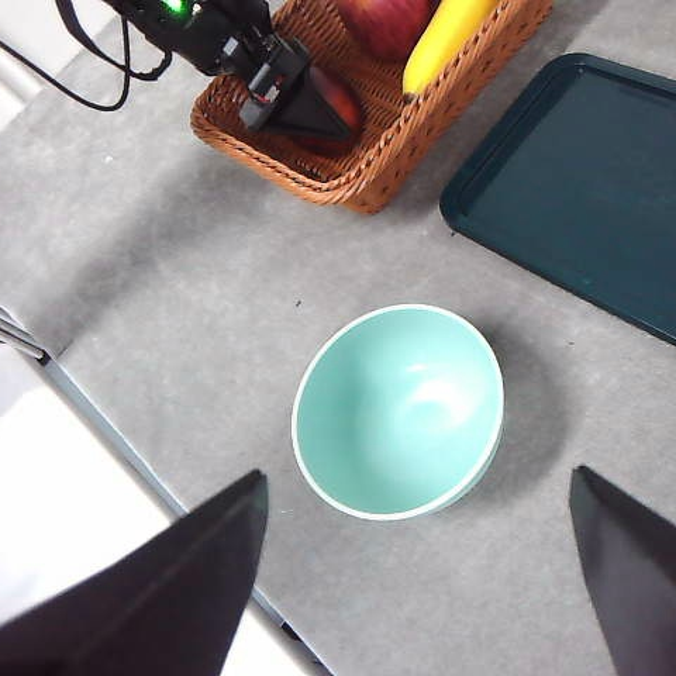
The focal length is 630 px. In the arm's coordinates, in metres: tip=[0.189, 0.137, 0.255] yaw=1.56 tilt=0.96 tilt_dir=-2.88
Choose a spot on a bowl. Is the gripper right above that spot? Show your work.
Bowl: pixel (399, 411)
Where the gripper would land: (584, 626)
Error right in the image ≈ -0.094 m
Error up in the image ≈ 0.120 m
Image right, in the arm's axes = (cos(yaw), sin(yaw)) = (cos(1.56), sin(1.56)) = (0.011, 1.000)
Image up, in the arm's axes = (-sin(yaw), cos(yaw)) = (-1.000, 0.011)
Move = error right × image right + error up × image up = -0.094 × (0.011, 1.000) + 0.120 × (-1.000, 0.011) = (-0.121, -0.093) m
Target = tip + move = (0.189, 0.137) + (-0.121, -0.093) = (0.068, 0.044) m
Distance to move = √((-0.121)² + (-0.093)²) = 0.153 m
Lined up (within 0.02 m)? 0.153 ≥ 0.02, so no
